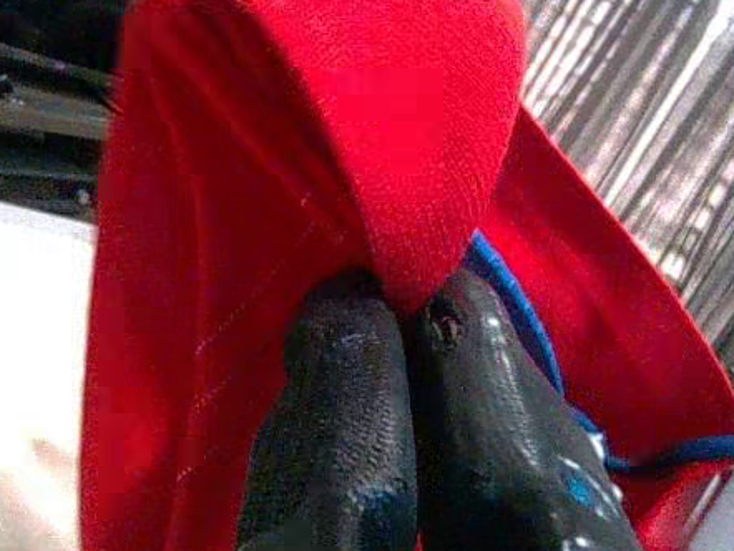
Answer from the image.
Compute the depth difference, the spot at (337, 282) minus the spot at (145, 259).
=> -4 cm, approximately.
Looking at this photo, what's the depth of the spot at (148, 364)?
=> 13 cm from the camera.
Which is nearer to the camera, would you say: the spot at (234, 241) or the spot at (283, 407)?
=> the spot at (283, 407)
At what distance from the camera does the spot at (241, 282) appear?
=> Estimated at 12 cm.
